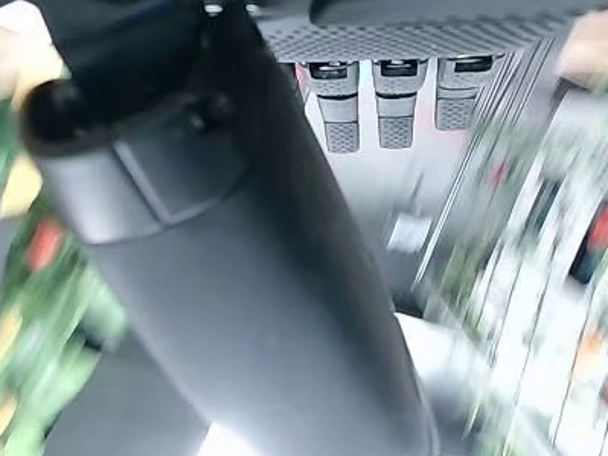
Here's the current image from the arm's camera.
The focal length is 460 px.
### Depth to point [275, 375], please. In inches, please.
~2.9in

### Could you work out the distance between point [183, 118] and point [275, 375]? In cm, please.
~4.3cm

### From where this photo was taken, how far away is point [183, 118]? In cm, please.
~5.3cm

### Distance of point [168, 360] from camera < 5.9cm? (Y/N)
N

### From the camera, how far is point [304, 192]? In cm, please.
~6.3cm

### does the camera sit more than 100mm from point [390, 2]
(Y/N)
N

